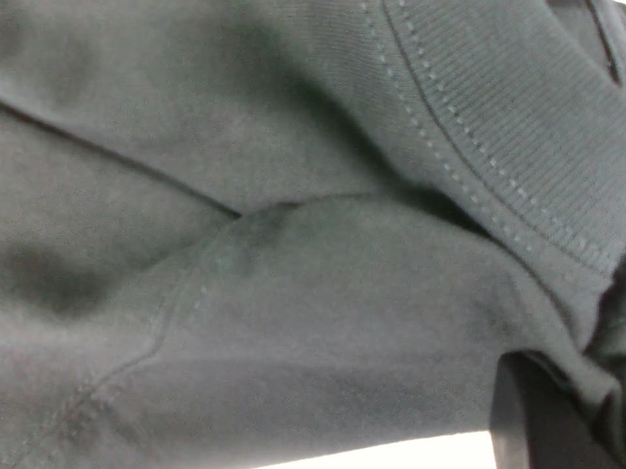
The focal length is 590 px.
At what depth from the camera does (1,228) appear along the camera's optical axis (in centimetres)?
14.0

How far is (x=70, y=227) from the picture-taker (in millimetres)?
140

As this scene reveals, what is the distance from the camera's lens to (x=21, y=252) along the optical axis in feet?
0.463

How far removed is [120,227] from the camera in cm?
14.0

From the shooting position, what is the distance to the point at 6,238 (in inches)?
5.54

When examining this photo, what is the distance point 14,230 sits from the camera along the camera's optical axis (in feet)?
0.461

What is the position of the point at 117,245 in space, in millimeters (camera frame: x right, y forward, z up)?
(-46, 140, -3)

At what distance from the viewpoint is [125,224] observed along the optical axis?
139 millimetres

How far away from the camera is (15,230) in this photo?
14.1 cm

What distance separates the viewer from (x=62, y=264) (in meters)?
0.142
